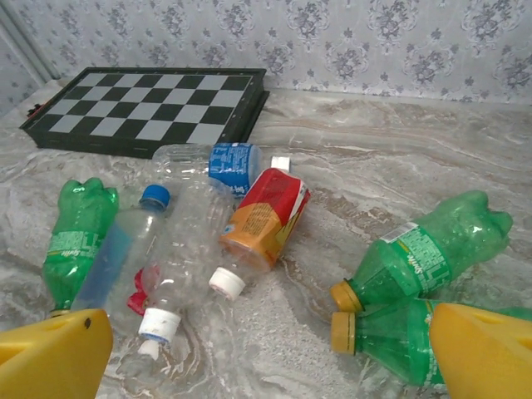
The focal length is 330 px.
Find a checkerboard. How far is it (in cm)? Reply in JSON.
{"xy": [115, 111], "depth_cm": 49.3}
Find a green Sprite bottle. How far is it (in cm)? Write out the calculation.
Position in the image: (421, 255)
Edges: (337, 302), (498, 212)
Span in pixels = √((498 - 337)² + (302 - 212)²) = 184 px
Physical span ≈ 15.4 cm
Depth = focal length · physical span / span in pixels = 330 · 15.4 / 184 = 27.6 cm
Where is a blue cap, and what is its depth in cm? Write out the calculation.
Position in the image: (154, 191)
Edges: (145, 190), (169, 198)
Span in pixels = √((169 - 145)² + (198 - 190)²) = 25 px
Physical span ≈ 2.9 cm
Depth = focal length · physical span / span in pixels = 330 · 2.9 / 25 = 38.3 cm
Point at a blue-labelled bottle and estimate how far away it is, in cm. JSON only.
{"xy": [108, 287], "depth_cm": 29.2}
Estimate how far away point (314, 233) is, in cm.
35.2
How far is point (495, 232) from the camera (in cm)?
26.0
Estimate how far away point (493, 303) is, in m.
0.280
